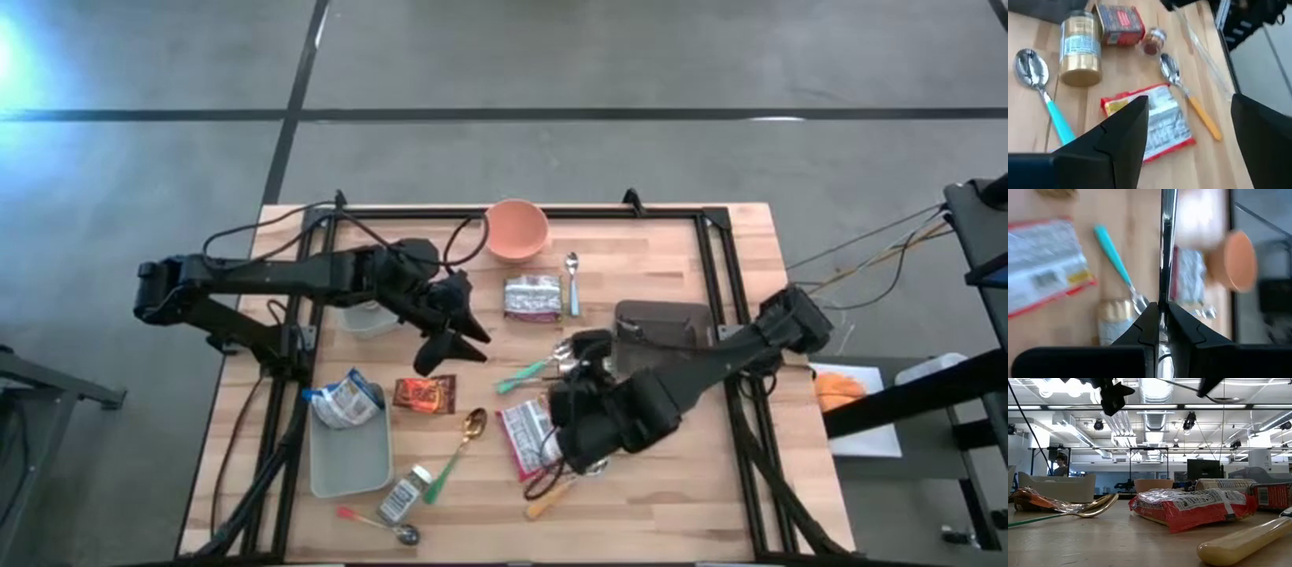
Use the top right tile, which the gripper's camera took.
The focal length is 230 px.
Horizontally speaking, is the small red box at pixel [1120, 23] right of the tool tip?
No.
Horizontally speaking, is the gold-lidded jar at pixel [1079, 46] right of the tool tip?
No.
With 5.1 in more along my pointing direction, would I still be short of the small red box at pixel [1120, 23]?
Yes.
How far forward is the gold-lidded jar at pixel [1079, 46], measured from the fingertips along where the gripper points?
216 mm.
